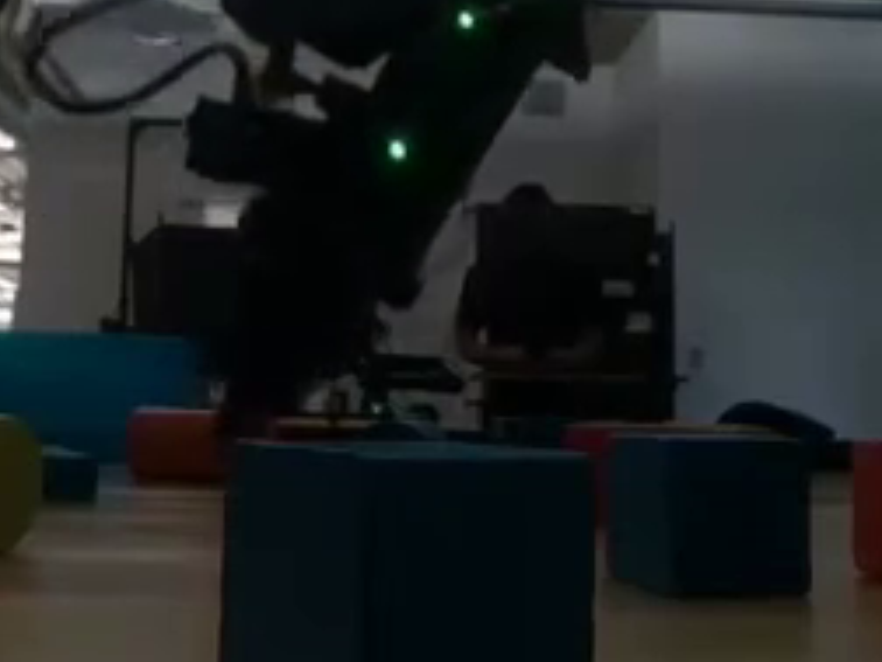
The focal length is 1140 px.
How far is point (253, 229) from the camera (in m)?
0.397
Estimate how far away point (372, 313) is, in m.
0.396
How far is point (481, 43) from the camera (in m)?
0.457
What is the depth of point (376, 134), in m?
0.462
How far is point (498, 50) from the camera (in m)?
0.459
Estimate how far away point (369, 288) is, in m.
0.393
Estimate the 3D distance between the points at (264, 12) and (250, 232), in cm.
14.1
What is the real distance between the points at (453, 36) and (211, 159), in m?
0.110
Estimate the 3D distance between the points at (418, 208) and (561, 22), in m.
0.094
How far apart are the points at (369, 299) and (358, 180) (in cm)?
8.3
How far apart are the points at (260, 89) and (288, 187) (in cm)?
6.9
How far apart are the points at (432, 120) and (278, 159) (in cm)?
6.4
